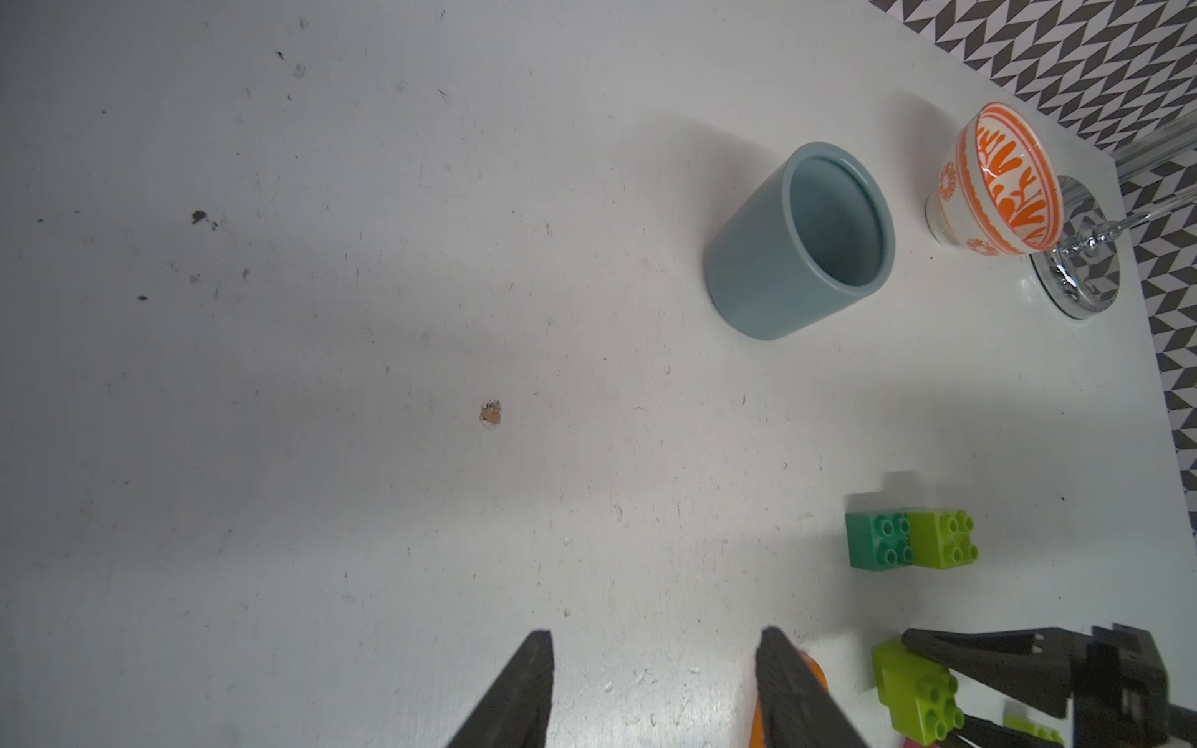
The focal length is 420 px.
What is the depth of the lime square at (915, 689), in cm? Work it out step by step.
Actual span ≈ 4.1 cm
Endpoints: (884, 705), (950, 672)
Span in pixels = sqrt((950 - 884)^2 + (705 - 672)^2) = 74 px
Distance = focal length * actual span / span in pixels = 420 * 4.1 / 74 = 23.3 cm
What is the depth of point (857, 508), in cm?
28.1
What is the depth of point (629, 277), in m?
0.242
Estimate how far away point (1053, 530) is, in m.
0.367
